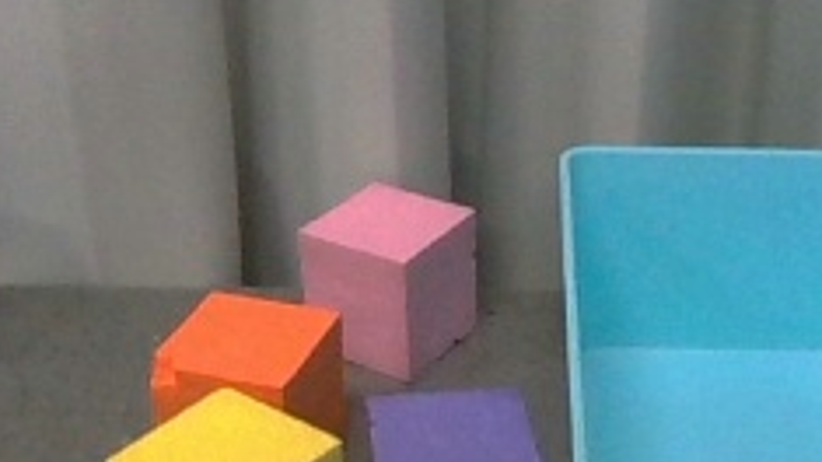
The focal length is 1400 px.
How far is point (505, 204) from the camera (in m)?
0.75
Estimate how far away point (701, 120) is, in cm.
72.5
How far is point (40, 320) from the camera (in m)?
0.69
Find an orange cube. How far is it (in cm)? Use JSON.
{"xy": [264, 348], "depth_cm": 55.0}
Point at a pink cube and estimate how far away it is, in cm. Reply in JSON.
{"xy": [386, 260], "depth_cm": 62.6}
